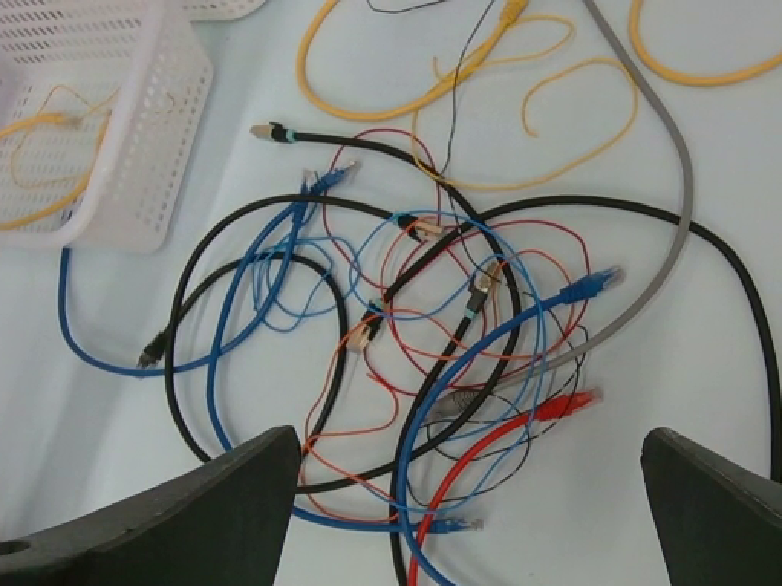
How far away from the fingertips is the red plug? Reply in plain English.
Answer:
Measured at the fingertips, my distance to the red plug is 0.24m.
